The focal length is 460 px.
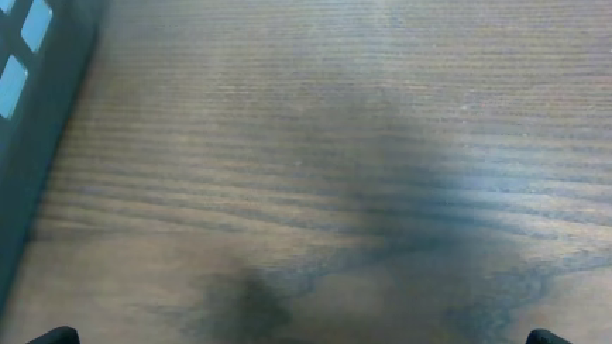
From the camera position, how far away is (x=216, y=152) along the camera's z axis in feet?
0.709

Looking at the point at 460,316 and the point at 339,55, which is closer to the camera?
the point at 460,316

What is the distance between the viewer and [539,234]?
18.2cm

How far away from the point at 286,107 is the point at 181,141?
5.4 centimetres

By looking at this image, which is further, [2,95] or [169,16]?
[169,16]

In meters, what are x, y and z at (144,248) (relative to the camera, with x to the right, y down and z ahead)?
(-0.071, 0.034, 0.197)

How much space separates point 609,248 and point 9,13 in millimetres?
255

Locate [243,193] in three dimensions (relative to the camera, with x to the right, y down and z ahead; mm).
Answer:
(-28, 10, 205)

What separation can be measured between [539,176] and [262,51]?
5.74 inches

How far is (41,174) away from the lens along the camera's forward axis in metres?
0.213

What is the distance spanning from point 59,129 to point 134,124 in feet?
0.121

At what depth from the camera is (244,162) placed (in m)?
0.212

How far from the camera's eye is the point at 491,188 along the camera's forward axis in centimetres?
19.3

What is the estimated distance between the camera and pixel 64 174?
0.220 m

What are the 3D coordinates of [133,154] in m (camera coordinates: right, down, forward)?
(-0.084, -0.008, 0.221)

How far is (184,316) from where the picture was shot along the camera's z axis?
0.594 feet

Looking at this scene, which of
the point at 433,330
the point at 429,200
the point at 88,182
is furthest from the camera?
the point at 88,182

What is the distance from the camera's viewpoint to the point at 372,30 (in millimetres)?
241

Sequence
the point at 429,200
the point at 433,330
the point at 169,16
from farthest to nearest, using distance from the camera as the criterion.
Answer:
the point at 169,16 > the point at 429,200 > the point at 433,330

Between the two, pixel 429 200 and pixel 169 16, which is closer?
pixel 429 200

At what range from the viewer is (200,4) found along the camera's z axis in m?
0.265

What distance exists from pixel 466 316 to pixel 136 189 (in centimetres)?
15.2

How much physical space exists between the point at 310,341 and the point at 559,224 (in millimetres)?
109
